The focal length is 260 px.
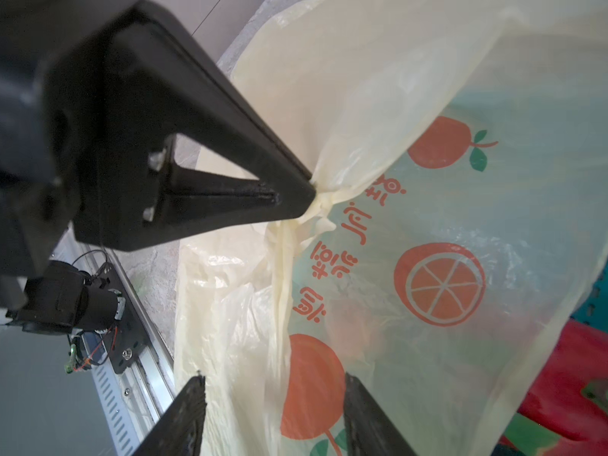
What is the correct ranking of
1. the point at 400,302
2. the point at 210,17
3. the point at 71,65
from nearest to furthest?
the point at 71,65, the point at 400,302, the point at 210,17

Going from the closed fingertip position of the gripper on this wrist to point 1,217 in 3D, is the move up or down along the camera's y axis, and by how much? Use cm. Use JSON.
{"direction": "up", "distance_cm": 5.6}

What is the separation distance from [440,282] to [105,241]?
221mm

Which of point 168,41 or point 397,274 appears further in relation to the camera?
point 397,274

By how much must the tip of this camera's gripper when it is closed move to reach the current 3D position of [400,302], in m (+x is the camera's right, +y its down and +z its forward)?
(0.087, 0.004, 0.124)

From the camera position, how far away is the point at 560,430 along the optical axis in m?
0.153

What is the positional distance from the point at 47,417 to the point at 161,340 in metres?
0.262

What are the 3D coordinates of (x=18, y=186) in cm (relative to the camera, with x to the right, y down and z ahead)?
(-6.6, -0.9, 5.3)

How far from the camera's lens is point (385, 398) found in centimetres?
19.5

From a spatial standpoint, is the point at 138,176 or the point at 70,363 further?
the point at 70,363

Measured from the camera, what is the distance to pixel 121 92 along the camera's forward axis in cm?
6.2

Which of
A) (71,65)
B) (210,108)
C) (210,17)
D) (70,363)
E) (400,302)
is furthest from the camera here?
(210,17)

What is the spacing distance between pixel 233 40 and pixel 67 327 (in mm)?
655

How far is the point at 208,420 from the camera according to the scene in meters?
0.186

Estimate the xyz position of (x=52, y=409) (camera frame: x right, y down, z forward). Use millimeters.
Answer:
(-431, 290, 383)

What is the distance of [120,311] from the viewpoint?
1.293 feet

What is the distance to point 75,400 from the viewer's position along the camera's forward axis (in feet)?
1.231

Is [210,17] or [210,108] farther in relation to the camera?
[210,17]

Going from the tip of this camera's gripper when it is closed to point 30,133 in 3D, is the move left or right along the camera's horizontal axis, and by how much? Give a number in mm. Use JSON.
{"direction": "left", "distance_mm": 47}

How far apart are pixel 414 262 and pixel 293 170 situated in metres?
0.163

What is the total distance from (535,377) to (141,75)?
0.237m

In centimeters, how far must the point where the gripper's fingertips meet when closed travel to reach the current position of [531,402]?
16.4

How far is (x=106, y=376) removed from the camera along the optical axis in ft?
1.219

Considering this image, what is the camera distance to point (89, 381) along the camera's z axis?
14.96 inches

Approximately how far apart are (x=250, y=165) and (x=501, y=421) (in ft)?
0.680

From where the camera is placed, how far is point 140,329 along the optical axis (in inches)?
14.76

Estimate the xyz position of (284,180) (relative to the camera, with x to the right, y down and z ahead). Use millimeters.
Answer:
(-8, -17, 98)
